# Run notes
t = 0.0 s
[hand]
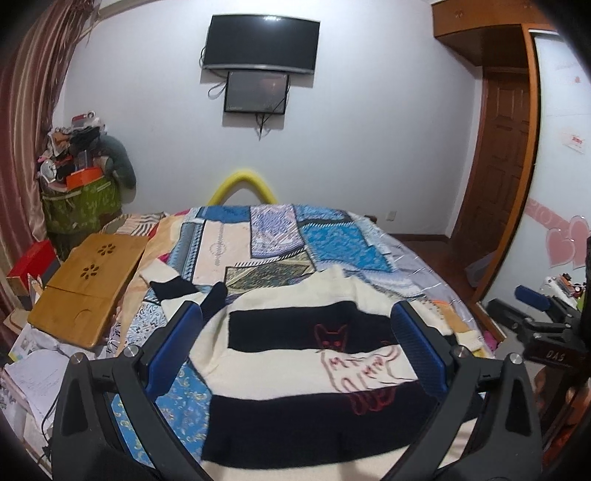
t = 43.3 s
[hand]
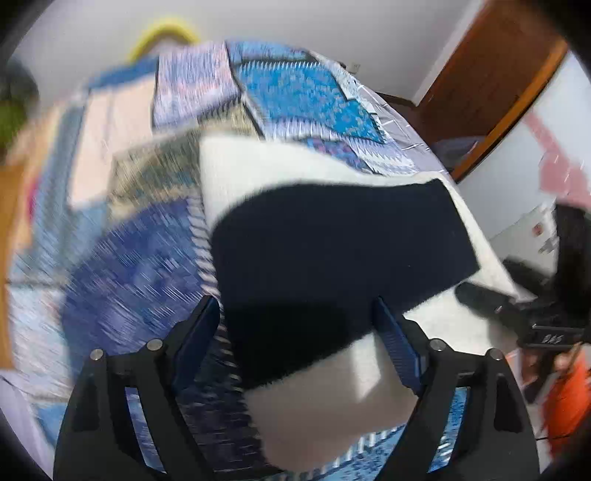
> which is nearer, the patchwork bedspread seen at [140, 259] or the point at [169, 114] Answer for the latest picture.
The patchwork bedspread seen at [140, 259].
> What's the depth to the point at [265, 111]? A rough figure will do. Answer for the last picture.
Estimated at 30 cm.
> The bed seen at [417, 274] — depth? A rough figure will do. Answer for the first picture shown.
The bed seen at [417, 274] sits about 69 cm away.
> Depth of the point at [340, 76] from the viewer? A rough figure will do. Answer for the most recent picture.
Roughly 50 cm.
